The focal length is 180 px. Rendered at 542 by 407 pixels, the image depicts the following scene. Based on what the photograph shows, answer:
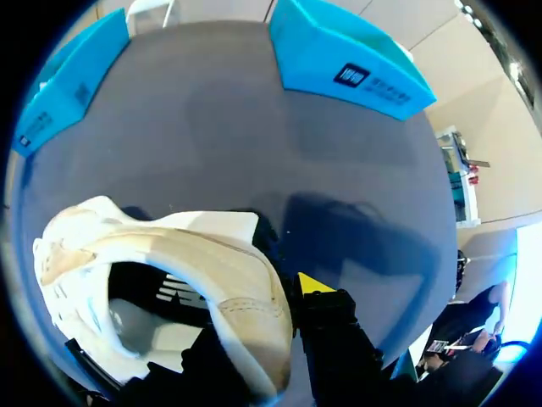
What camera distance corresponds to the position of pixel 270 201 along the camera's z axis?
0.229m

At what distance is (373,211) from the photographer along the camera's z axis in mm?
284

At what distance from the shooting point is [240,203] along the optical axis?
0.712 ft

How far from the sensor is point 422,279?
322mm

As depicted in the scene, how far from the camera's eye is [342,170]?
0.274 m

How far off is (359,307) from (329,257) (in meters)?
0.116

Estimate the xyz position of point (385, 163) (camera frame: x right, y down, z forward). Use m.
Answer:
(0.212, -0.094, 0.318)

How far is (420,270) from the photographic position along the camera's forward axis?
322 millimetres

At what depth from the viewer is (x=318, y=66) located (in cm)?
21.4

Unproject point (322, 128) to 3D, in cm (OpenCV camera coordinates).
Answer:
(6.6, -13.5, 27.6)

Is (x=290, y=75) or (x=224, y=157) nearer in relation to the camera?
(x=224, y=157)

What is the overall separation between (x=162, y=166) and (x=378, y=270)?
1.238 feet

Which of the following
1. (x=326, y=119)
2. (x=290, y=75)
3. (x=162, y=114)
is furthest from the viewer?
(x=326, y=119)

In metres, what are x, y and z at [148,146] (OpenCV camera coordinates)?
(-0.186, -0.086, 0.184)

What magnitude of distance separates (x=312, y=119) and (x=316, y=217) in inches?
6.54

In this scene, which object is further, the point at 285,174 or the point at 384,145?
the point at 384,145

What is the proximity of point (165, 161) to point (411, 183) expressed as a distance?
48.2 centimetres

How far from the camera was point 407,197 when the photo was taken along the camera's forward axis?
0.329 metres

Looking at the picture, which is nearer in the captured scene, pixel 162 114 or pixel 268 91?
pixel 162 114

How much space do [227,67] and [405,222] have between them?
1.531 ft

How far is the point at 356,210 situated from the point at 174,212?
0.872 feet

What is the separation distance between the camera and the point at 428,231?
34.9 cm

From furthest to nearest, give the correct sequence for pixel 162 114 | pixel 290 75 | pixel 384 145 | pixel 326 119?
pixel 384 145
pixel 326 119
pixel 290 75
pixel 162 114
